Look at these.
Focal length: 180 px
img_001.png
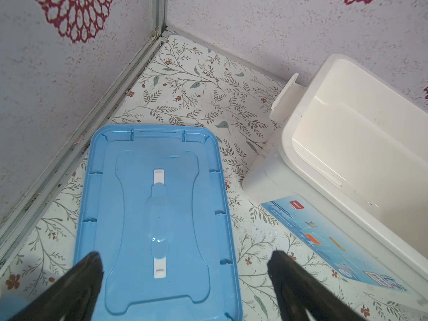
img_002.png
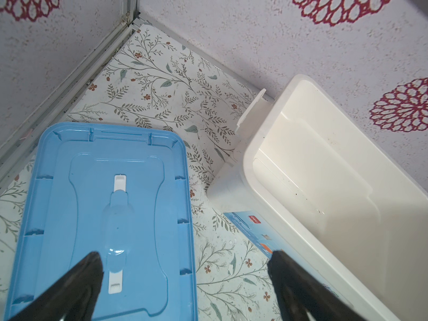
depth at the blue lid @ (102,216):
26 centimetres
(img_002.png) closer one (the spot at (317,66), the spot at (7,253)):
the spot at (7,253)
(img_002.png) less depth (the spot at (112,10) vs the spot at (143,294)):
the spot at (143,294)
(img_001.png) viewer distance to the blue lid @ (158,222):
29 centimetres
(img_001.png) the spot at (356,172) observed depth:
43 centimetres
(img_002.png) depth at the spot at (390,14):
39 centimetres
